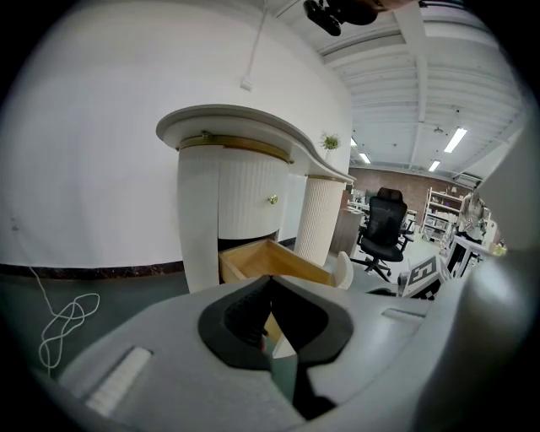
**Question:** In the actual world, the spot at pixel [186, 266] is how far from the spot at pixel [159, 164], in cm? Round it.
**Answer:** 56 centimeters

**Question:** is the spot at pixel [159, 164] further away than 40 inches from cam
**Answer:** No

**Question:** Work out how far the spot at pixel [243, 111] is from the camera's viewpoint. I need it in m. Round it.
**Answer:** 0.18 meters

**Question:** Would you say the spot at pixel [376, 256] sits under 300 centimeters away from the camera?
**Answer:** Yes

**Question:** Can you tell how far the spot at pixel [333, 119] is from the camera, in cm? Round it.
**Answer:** 136 centimeters

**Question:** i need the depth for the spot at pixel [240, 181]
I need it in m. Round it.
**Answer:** 0.29 meters

